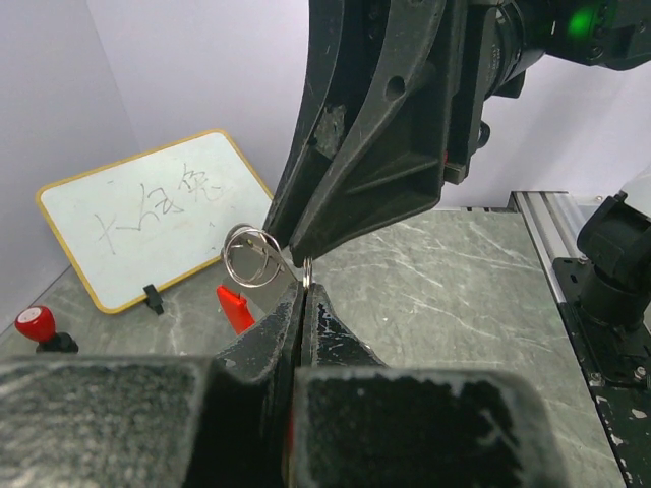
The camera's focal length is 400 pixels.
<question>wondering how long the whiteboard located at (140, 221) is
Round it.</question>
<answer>Roughly 30cm</answer>
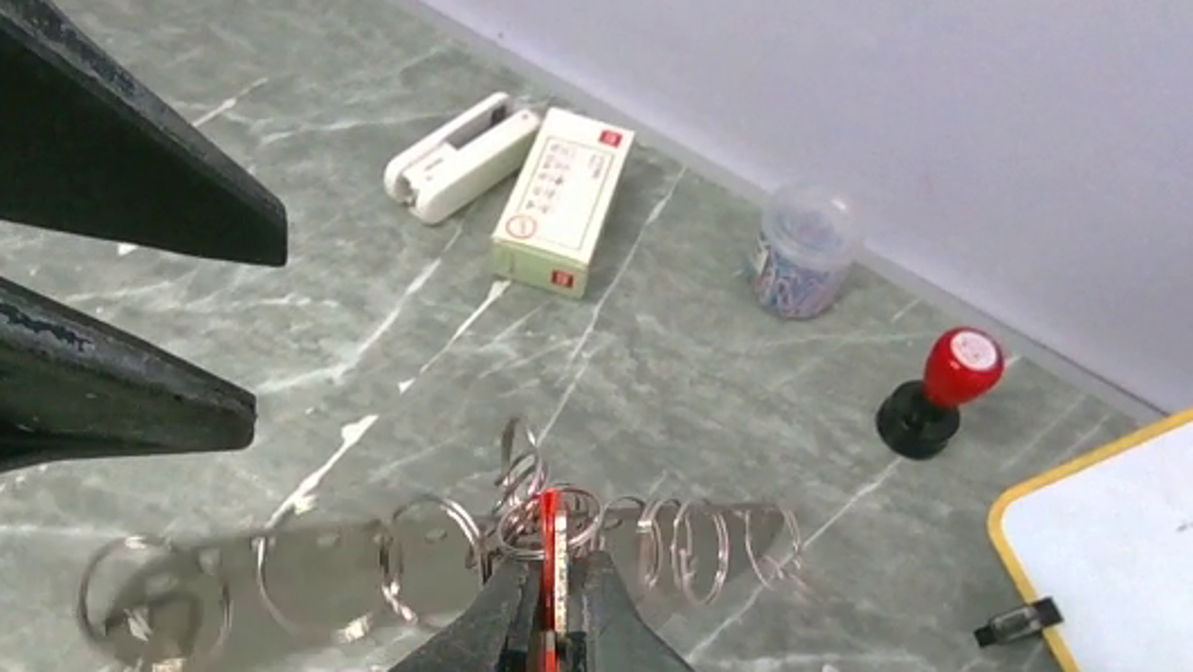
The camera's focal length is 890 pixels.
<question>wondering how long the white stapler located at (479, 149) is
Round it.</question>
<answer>Roughly 10cm</answer>
